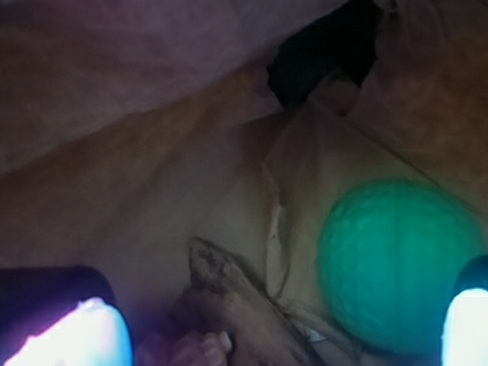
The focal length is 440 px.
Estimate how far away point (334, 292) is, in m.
0.09
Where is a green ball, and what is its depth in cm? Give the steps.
Position in the image: (398, 237)
Endpoints: (356, 334), (430, 185)
Apparent size = √((430 − 356)² + (334 − 185)²) = 166 px
Actual size ≈ 3.6 cm
Depth = focal length × actual size / apparent size = 440 × 3.6 / 166 = 9.5 cm
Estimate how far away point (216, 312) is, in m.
0.10
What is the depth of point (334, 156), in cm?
12.7
